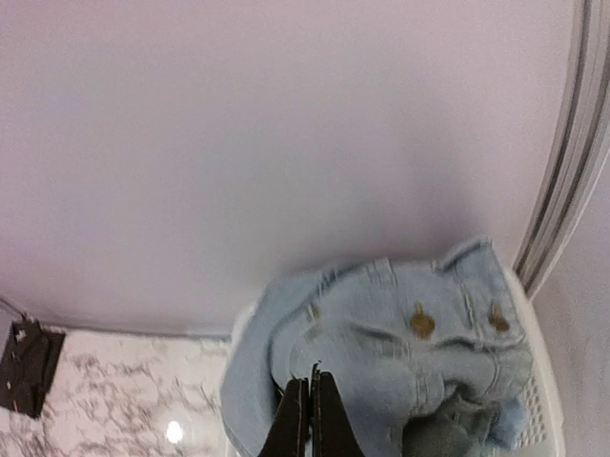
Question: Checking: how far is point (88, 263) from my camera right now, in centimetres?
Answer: 41.9

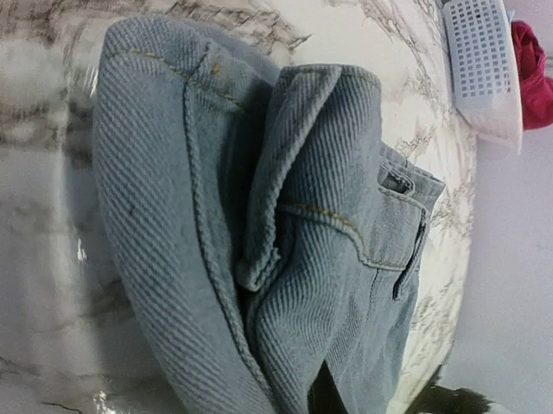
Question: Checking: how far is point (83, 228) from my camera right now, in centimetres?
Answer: 7.6

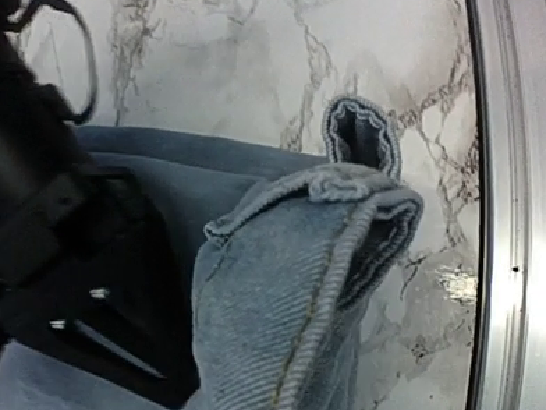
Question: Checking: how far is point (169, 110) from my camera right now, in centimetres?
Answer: 26.4

